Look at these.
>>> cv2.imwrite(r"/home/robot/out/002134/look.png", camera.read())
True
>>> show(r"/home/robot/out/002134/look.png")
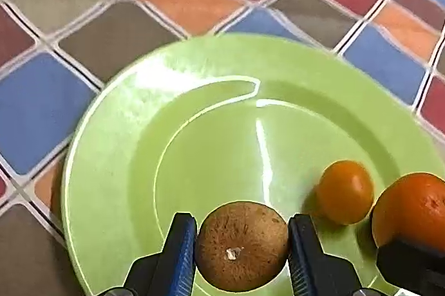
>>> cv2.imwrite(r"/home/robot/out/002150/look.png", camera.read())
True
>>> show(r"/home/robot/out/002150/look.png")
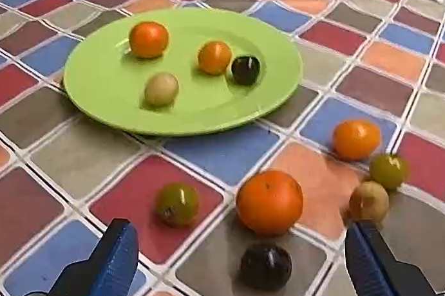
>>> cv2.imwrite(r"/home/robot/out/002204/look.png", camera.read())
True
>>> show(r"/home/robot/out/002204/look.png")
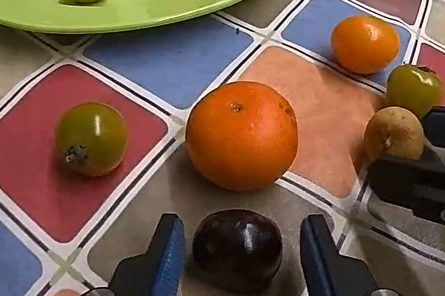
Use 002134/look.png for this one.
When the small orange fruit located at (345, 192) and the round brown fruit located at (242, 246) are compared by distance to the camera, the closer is the round brown fruit.
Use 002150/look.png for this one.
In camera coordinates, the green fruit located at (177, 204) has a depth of 22.6 centimetres.
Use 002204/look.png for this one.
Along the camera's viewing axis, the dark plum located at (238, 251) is 11.1 centimetres out.
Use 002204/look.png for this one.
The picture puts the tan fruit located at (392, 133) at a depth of 14.7 centimetres.
